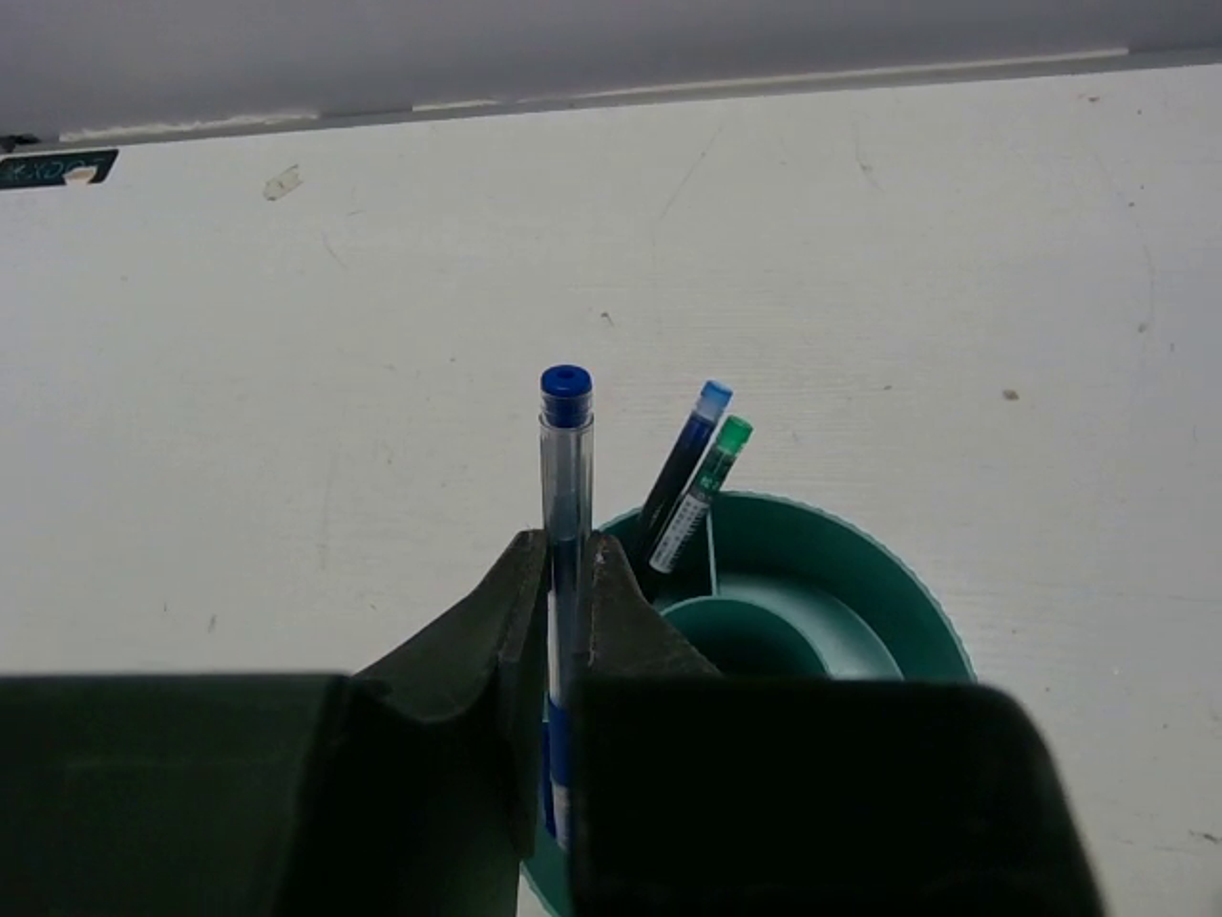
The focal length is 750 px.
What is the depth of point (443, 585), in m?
0.364
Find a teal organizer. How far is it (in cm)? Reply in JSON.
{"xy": [787, 591], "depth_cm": 30.8}
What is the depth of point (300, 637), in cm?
36.4
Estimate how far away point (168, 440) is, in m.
0.432
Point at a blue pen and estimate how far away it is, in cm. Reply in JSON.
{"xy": [566, 419], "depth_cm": 12.9}
